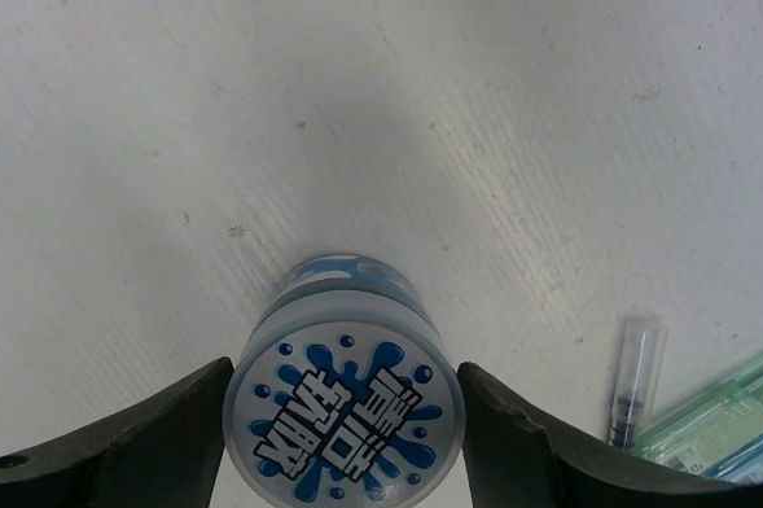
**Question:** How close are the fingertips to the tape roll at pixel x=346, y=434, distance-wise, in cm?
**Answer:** 2.3

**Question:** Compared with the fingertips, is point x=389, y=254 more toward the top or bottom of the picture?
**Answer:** top

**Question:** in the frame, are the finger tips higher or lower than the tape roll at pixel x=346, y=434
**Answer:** higher

